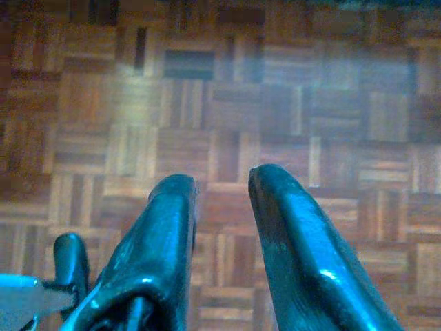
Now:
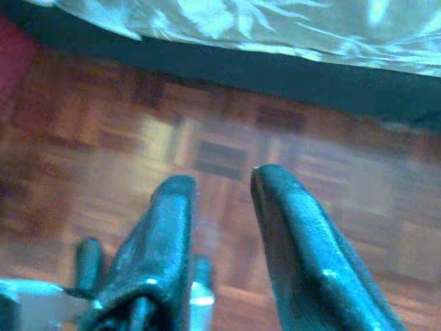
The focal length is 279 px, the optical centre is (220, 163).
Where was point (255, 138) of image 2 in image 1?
[221, 38]
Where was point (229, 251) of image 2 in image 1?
[216, 153]
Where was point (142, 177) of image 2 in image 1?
[114, 98]
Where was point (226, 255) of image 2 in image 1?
[214, 158]
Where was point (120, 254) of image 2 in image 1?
on the gripper
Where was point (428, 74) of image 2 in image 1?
out of view
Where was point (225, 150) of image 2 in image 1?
[193, 55]
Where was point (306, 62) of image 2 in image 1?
out of view
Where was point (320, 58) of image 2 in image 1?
out of view
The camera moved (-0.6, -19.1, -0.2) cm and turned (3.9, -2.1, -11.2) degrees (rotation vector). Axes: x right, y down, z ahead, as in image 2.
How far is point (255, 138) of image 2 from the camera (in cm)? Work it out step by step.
In image 1: (221, 38)
Lens distortion: small
Corrected for the turn = (221, 38) rotated by (-3.9, 2.1, 11.2) degrees = (253, 63)
Disparity in y = 63 - 138 = -75 px
Pixels from centre = 63 - 163 = -100 px
Depth = (focal length × move down - pixels from centre × move ahead) / disparity = (279 × (-19.1) - (-100) × (-0.2)) / (-75) = (-5328.9 - 20) / (-75) = -5348.9 / (-75) = 71.3 cm
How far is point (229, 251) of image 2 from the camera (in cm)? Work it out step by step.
In image 1: (216, 153)
Lens distortion: small
Corrected for the turn = (216, 153) rotated by (-3.9, 2.1, 11.2) degrees = (226, 172)
Disparity in y = 172 - 251 = -79 px
Pixels from centre = 172 - 163 = 9 px
Depth = (focal length × move down - pixels from centre × move ahead) / disparity = (279 × (-19.1) - 9 × (-0.2)) / (-79) = (-5328.9 - (-1.8)) / (-79) = -5327.1 / (-79) = 67.4 cm
